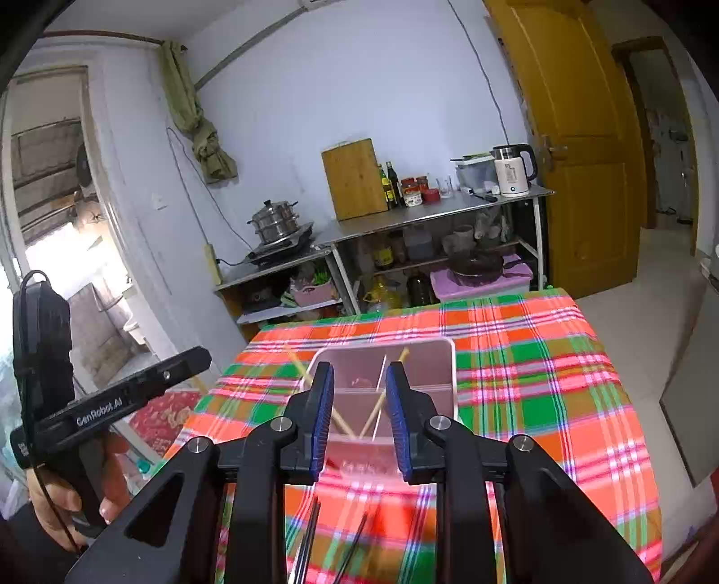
Q: Estimate how far from the lens the wooden chopsticks @ (375, 413) is. Report lengths in cm.
A: 26.0 centimeters
Q: checking depth order, pixel (323, 270) or pixel (499, 378) nearer the camera?
A: pixel (499, 378)
Q: What's the distance from my viewpoint to the dark chopsticks @ (310, 535) (cm)?
A: 22.9 centimeters
